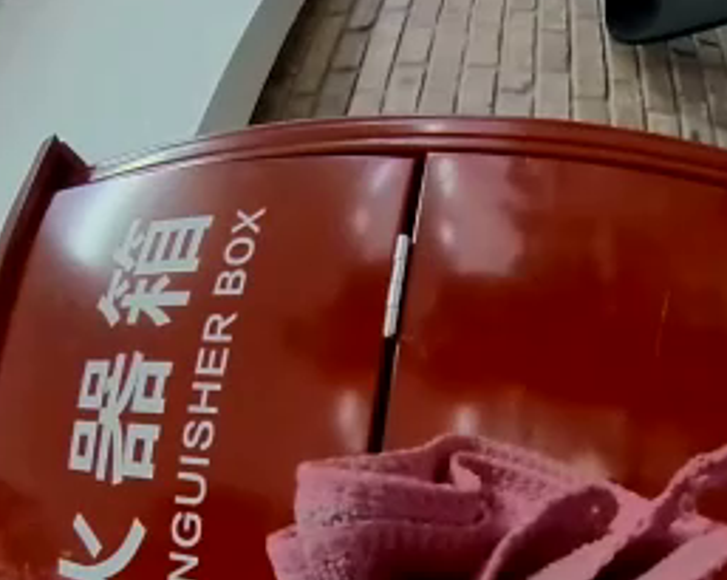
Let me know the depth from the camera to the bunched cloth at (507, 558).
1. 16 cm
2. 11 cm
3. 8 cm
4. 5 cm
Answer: 3.
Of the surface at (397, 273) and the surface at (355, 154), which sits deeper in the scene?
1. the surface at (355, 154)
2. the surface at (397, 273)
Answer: 1.
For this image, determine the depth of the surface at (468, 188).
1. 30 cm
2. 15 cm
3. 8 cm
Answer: 2.
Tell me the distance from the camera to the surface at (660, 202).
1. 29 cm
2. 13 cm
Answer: 2.
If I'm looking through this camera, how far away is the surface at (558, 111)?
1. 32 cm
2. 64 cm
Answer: 2.
